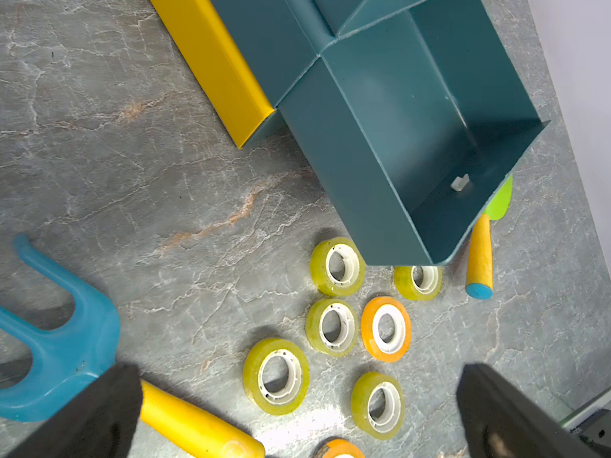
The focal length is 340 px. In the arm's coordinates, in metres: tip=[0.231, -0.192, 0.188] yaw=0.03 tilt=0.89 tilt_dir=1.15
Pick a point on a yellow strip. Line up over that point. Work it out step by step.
Yellow strip: pixel (188, 12)
Spot straight below the gripper: (178, 334)
Offset right in the image ≈ -0.023 m, after correcting for the viewing angle (in raw pixels, the point is right of the landing spot)
Offset up in the image ≈ 0.208 m
Image right, in the arm's axes = (cos(yaw), sin(yaw)) = (cos(0.03), sin(0.03)) = (1.000, 0.030)
Image up, in the arm's axes = (-sin(yaw), cos(yaw)) = (-0.030, 1.000)
Move = offset right × image right + offset up × image up = -0.023 × (1.000, 0.030) + 0.208 × (-0.030, 1.000) = (-0.029, 0.207) m
Goal = tip + move = (0.231, -0.192) + (-0.029, 0.207) = (0.202, 0.015) m
Distance to move = √((-0.029)² + 0.207²) = 0.209 m
Lined up before moving (within 0.02 m)? 0.209 ≥ 0.02, so no
